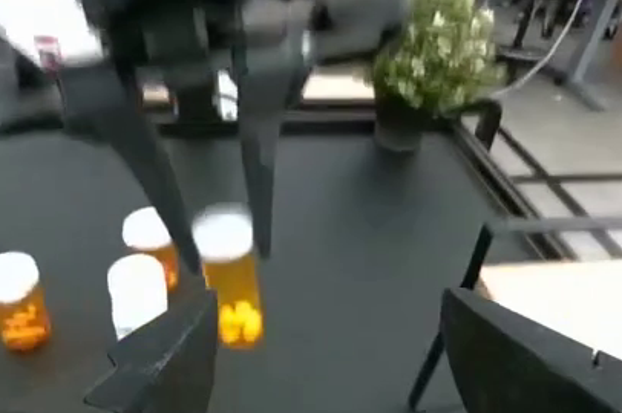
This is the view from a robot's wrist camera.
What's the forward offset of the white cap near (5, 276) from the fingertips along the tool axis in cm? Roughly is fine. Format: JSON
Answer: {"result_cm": 24}
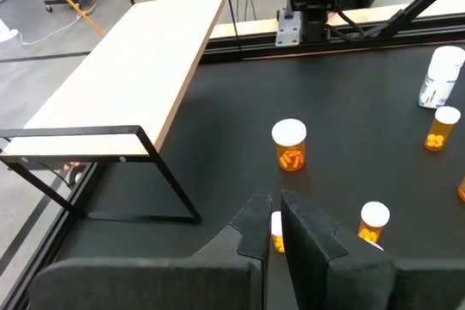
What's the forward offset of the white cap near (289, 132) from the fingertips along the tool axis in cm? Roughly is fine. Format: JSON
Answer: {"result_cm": 27}
